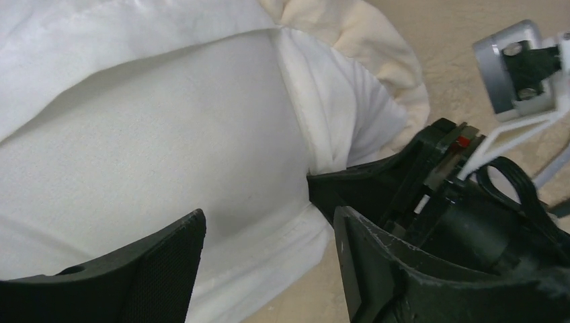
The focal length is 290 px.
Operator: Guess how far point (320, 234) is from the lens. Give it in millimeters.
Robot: Approx. 239mm
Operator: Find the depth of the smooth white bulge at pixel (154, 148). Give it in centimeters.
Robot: Approx. 16.3cm
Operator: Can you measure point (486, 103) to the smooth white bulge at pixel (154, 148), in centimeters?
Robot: Approx. 35.4cm
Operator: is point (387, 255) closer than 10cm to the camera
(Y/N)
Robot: Y
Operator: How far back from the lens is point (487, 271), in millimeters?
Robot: Approx. 144mm
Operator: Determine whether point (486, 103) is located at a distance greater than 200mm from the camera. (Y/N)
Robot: Y
